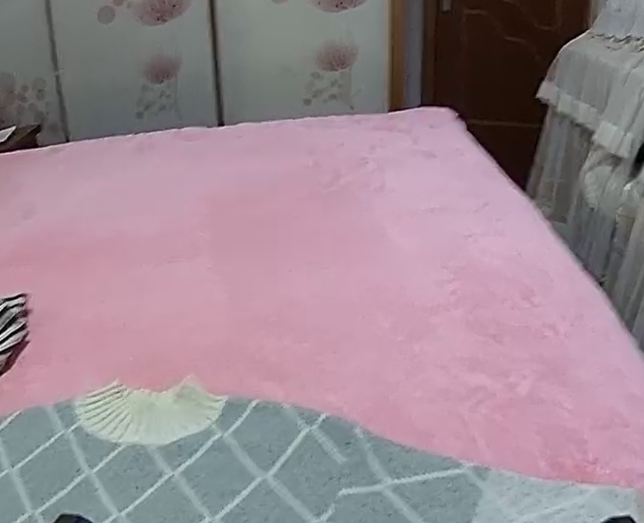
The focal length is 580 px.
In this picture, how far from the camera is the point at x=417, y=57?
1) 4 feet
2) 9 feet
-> 2
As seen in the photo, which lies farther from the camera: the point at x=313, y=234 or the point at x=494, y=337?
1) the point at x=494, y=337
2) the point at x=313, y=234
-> 2
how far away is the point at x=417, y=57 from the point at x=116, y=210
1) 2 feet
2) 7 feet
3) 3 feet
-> 2
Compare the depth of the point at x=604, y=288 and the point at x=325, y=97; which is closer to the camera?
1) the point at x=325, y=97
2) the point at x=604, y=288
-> 2
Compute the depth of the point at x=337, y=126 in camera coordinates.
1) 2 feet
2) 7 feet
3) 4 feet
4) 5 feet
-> 4
